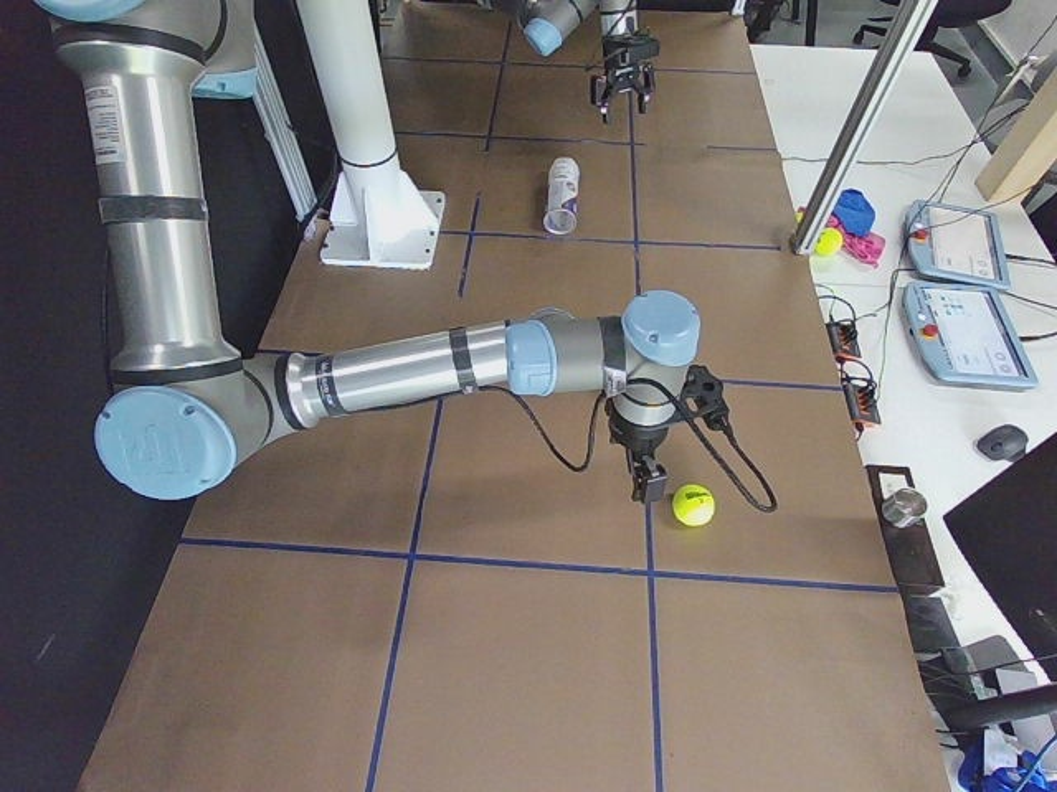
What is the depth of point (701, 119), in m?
1.771
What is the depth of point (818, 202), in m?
1.331
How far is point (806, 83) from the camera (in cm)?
206.3
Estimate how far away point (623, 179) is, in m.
1.610
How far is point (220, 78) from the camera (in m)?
0.650
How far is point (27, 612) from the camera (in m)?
0.833
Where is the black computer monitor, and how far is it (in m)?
(1006, 530), 0.891 m
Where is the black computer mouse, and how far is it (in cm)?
(1006, 443), 122.6 cm
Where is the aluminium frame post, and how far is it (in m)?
(853, 147), 1.200 m
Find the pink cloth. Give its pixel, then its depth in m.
(871, 246), 1.579 m
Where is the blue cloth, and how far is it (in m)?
(854, 212), 1.648 m
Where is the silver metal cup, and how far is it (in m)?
(905, 507), 1.082 m
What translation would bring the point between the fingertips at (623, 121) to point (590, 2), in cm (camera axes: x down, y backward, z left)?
-20.7, 9.8, 8.5
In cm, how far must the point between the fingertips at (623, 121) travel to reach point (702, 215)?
31.5
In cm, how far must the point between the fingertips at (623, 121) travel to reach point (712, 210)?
33.1
